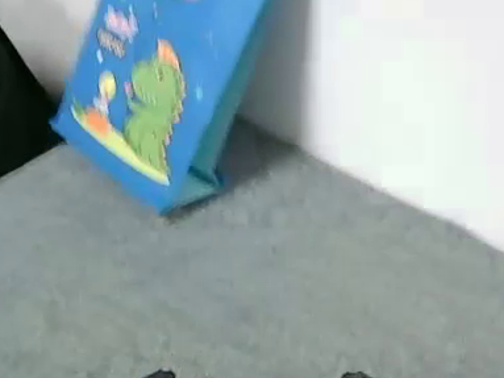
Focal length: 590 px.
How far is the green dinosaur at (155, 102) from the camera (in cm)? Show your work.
Physical size ~ 9.9 cm
Edge pixels: (147, 161), (163, 50)
Size in pixels = sqrt((163 - 147)**2 + (161 - 50)**2) = 112 px
Distance from the camera = focal length * physical size / size in pixels = 590 * 9.9 / 112 = 52.2 cm
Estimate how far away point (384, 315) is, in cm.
44.8
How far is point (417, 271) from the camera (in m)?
0.47
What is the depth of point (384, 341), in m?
0.43
